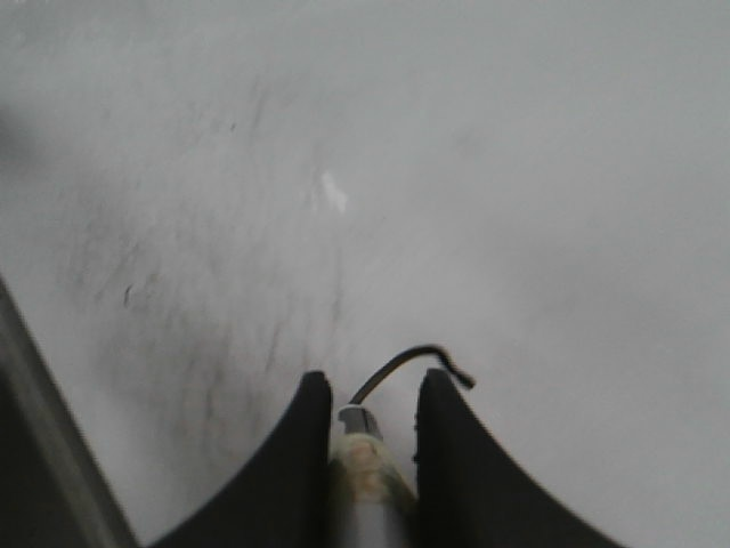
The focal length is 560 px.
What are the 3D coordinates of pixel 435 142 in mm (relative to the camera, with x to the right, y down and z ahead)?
(22, -41, 189)

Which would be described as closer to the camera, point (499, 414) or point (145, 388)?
point (499, 414)

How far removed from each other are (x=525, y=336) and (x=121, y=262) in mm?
165

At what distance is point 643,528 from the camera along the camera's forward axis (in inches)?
5.88

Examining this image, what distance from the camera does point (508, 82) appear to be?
18.3 centimetres

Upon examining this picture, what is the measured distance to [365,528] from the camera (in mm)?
81

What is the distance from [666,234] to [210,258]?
157 mm

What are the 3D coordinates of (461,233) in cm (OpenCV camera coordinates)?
(3.0, -0.9, 18.1)

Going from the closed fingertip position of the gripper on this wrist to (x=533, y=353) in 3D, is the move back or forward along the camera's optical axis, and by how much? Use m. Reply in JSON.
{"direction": "forward", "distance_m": 0.049}

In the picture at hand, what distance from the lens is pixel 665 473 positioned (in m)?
0.15

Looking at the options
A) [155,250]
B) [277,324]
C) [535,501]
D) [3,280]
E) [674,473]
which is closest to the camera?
[535,501]

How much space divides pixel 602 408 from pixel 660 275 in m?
0.04

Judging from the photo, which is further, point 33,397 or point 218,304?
point 33,397

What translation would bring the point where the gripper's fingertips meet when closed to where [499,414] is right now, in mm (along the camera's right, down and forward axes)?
(38, 14, 50)

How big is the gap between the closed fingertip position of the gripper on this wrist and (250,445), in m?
0.10

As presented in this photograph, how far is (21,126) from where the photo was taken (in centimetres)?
27.3

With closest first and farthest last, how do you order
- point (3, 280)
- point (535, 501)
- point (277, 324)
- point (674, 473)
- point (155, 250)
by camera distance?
point (535, 501), point (674, 473), point (277, 324), point (155, 250), point (3, 280)

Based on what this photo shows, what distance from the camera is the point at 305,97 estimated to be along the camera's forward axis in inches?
8.36

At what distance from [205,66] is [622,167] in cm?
16.6

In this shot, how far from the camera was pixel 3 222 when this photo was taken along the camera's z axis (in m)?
0.27

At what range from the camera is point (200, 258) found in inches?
8.60

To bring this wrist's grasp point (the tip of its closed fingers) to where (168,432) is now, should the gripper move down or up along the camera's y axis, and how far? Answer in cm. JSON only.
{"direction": "down", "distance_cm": 3.2}

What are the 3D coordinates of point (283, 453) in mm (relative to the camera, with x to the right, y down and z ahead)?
(-13, 28, 82)

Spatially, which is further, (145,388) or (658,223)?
(145,388)

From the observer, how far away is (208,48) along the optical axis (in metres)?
0.23

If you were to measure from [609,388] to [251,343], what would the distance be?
12.0 cm

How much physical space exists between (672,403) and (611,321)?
1.02 inches
